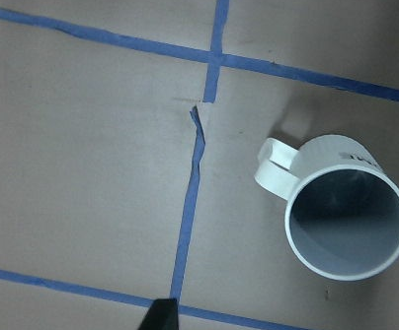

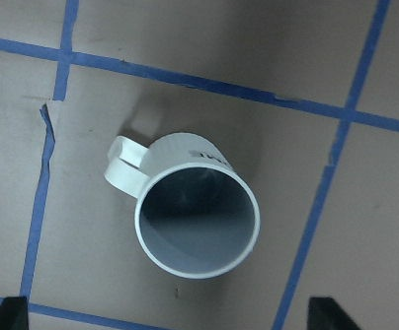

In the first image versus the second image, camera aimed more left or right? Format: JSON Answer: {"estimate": "left"}
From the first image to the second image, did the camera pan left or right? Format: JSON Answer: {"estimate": "right"}
